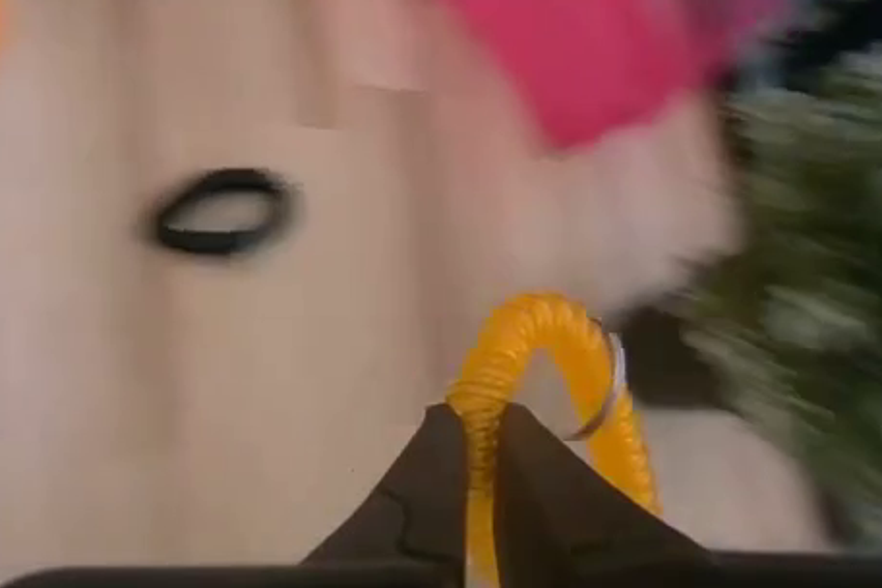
Q1. Planning a pinch grasp on the black keychain seen at (229, 180): how wide is it?
1. 0.017 m
2. 0.025 m
3. 0.011 m
4. 0.037 m
A1. 4.

Q2. How long is it, the black keychain seen at (229, 180)?
1. 0.219 m
2. 0.055 m
3. 0.110 m
A2. 2.

